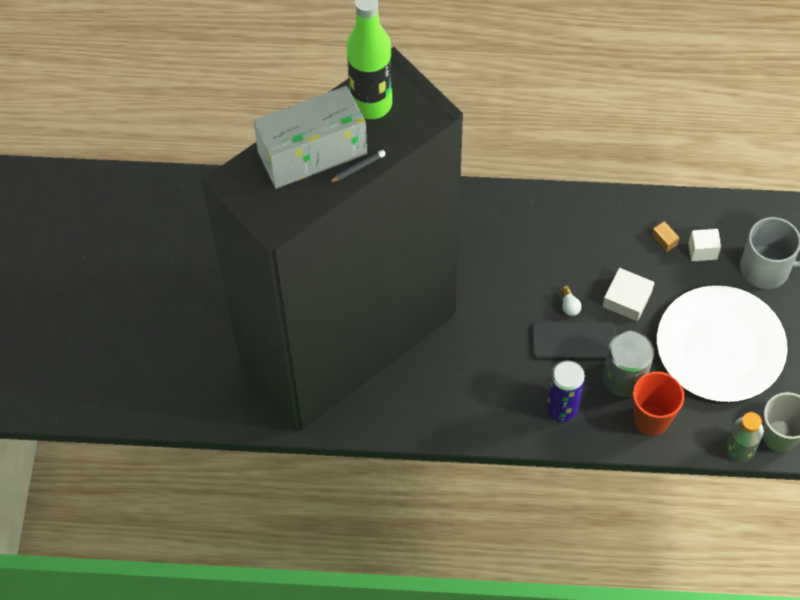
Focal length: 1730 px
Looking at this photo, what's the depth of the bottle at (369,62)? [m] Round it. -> It's about 2.3 m away.
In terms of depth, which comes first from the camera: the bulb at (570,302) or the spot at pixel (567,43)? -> The bulb at (570,302) is closer to the camera.
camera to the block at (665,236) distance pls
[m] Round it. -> The block at (665,236) sits about 3.0 m away.
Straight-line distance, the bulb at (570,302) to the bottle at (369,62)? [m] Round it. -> Approximately 0.8 m.
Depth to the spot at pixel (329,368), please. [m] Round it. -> I'd estimate 2.8 m.
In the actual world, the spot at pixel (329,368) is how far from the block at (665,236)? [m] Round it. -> My estimate is 0.7 m.
